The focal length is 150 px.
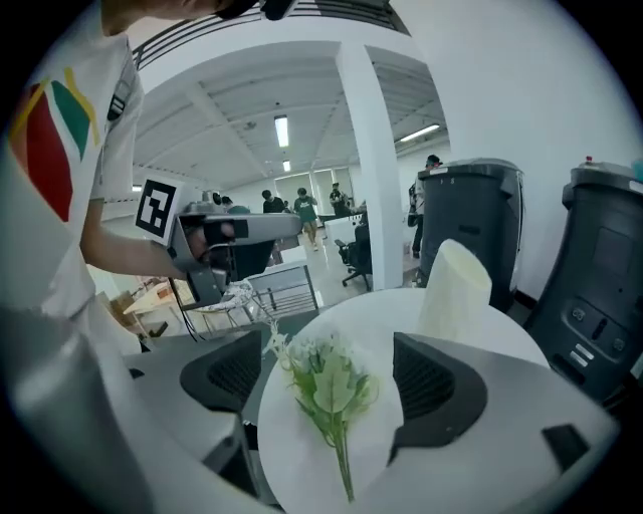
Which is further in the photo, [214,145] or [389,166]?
[214,145]

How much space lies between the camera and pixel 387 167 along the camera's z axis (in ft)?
3.31

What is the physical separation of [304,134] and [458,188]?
11.409ft

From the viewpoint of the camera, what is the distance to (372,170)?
3.393ft

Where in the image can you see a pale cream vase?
[453,286]

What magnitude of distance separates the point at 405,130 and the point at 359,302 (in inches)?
170.80

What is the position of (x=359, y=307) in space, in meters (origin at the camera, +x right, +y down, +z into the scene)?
(0.090, 0.128, 0.375)

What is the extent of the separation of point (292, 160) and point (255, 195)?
5.544 ft

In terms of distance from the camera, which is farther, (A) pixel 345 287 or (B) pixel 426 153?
(B) pixel 426 153

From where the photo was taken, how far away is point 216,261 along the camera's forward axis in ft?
0.55

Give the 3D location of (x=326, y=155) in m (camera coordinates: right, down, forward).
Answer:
(0.067, -3.356, 4.406)

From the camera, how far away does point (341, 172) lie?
189.02 inches

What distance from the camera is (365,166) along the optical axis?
1104mm

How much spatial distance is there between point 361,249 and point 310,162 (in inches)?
170.58

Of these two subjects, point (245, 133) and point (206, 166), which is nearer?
point (245, 133)

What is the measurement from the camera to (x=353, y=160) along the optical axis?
4724 millimetres

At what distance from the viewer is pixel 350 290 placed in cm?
209.3

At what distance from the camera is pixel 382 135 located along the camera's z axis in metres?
0.92
